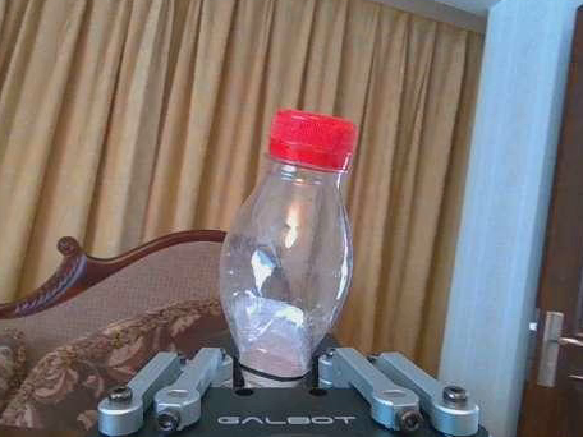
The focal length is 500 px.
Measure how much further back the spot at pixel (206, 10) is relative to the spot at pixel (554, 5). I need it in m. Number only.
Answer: 0.39
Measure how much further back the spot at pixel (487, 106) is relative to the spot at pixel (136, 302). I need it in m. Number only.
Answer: 0.60
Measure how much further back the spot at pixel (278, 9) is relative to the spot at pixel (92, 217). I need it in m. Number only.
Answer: 0.34
